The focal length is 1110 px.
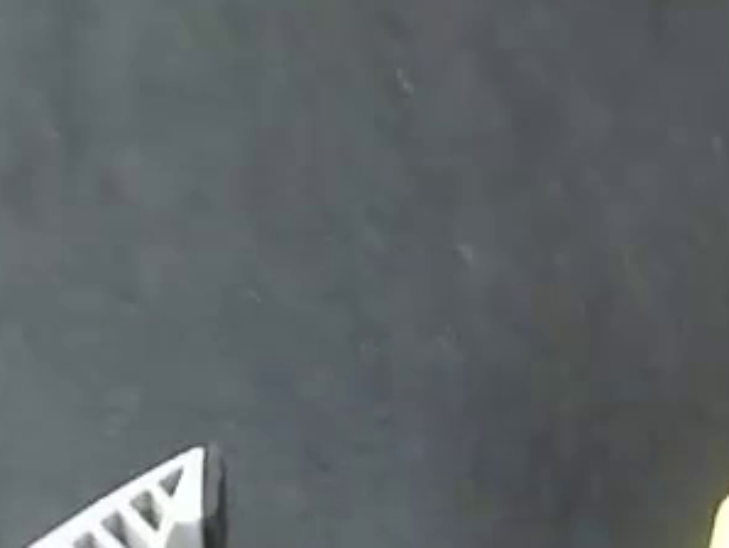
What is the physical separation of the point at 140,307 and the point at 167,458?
0.103ft

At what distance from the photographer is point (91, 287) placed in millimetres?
223

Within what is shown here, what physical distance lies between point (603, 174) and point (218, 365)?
8.4 cm

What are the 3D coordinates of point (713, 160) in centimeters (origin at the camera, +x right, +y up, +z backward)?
(6.7, 2.2, -22.4)

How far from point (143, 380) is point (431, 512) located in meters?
0.062

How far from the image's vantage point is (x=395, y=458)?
211mm

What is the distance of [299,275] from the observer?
0.221 metres

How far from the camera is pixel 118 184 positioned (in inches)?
9.00

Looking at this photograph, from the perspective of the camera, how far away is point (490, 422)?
0.212 meters

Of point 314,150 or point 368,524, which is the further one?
point 314,150

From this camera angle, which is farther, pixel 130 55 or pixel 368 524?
pixel 130 55

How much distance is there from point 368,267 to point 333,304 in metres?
0.010

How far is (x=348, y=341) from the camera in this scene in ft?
0.713

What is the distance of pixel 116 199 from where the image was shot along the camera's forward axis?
22.8 centimetres

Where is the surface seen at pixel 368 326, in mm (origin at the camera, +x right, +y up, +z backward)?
(1, -10, -218)

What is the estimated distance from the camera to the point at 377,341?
21.7 centimetres

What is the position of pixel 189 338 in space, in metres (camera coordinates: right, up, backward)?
(-0.035, -0.013, -0.219)

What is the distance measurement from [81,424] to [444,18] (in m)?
0.111

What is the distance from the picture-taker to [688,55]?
0.230 meters

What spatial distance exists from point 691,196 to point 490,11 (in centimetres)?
5.5
